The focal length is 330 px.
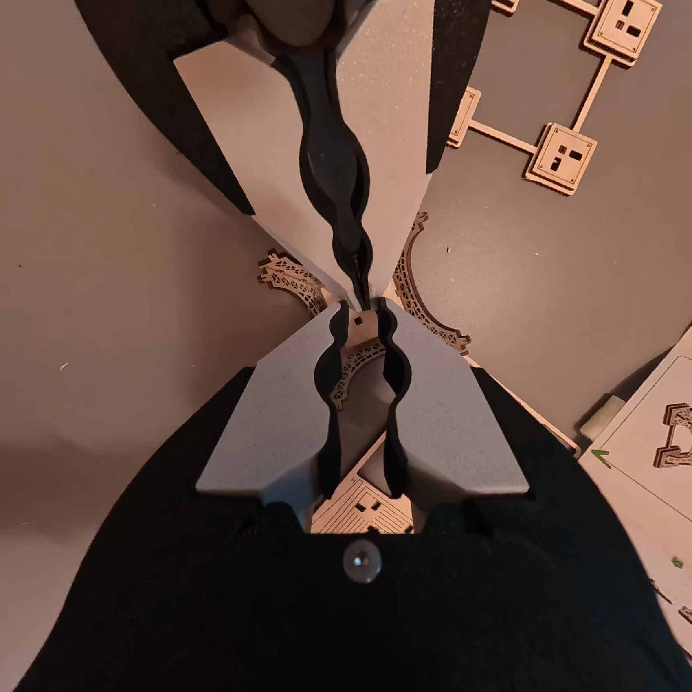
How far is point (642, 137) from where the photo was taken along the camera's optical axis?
5.58 inches

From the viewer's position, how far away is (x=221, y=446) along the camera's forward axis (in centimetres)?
7.4

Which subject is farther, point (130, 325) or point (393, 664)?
point (130, 325)

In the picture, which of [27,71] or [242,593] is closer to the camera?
[242,593]

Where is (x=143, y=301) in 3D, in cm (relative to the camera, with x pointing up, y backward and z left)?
(2.3, -17.0, 10.1)

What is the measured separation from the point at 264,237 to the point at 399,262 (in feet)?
0.222

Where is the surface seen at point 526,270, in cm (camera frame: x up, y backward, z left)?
(3.8, -15.7, -9.1)

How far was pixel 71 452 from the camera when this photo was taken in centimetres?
18.9

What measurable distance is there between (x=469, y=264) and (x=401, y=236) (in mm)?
57

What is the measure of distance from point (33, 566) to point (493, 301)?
0.296 metres

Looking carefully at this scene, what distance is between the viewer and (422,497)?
7.1cm

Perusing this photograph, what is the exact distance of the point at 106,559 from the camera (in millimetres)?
57

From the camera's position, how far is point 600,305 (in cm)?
15.8

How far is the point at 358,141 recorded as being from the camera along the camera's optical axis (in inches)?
3.63

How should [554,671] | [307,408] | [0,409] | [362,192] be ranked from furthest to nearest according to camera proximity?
1. [0,409]
2. [362,192]
3. [307,408]
4. [554,671]

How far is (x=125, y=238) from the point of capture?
6.47 inches

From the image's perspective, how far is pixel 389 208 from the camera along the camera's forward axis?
0.354ft

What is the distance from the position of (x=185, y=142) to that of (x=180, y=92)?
1.1 centimetres

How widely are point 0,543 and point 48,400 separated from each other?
0.093 m

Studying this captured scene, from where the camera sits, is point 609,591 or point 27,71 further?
point 27,71

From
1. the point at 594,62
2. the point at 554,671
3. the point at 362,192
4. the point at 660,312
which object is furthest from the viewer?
the point at 660,312

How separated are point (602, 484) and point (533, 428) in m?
0.129

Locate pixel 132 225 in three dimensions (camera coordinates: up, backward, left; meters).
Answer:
(0.060, -0.163, 0.103)
